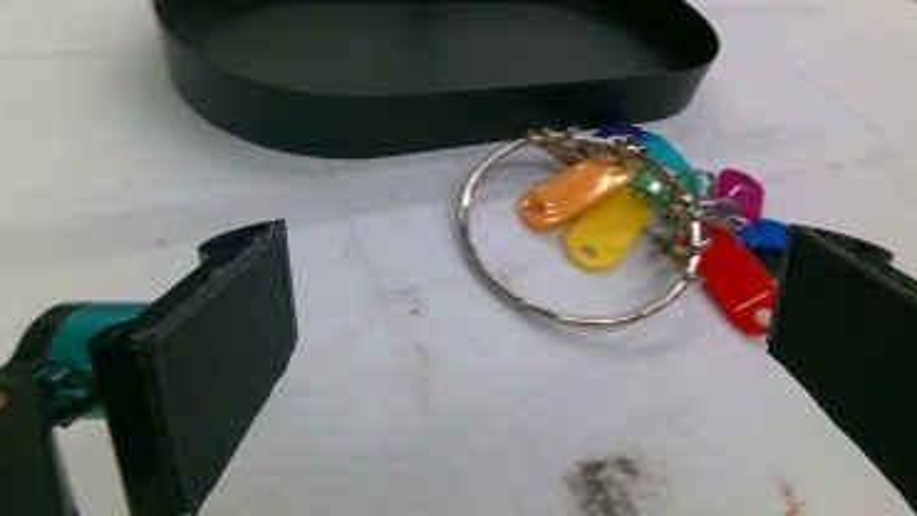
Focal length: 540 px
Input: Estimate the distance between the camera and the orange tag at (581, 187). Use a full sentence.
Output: From the viewpoint of this photo, the orange tag at (581, 187) is 21.7 cm away.
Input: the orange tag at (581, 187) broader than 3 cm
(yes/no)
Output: No
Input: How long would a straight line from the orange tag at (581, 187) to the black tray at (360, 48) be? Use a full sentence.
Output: The real-world distance between the orange tag at (581, 187) and the black tray at (360, 48) is approximately 14.3 cm.
